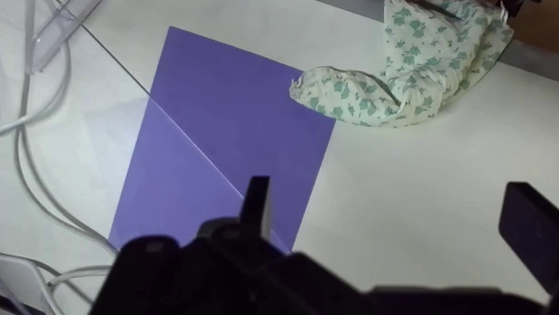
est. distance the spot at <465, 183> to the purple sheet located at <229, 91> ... 13.4 inches
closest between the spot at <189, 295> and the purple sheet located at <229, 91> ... the spot at <189, 295>
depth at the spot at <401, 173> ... 22.4 inches
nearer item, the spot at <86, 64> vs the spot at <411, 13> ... the spot at <411, 13>
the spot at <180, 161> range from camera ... 24.3 inches
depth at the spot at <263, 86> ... 23.1 inches
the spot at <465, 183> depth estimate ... 21.9 inches
